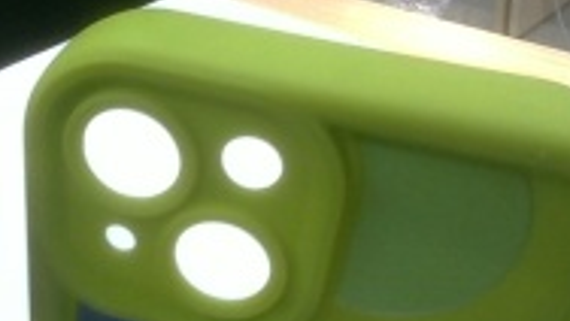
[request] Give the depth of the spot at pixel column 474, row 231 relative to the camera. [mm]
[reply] about 66 mm
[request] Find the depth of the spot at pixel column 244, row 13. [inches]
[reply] about 20.8 in
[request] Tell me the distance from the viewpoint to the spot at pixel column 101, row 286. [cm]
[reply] about 9.5 cm
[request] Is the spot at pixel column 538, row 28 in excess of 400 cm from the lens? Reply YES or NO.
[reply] NO
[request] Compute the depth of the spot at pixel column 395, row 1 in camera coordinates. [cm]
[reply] about 203.8 cm
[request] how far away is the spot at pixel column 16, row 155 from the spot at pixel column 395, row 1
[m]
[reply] about 1.795 m
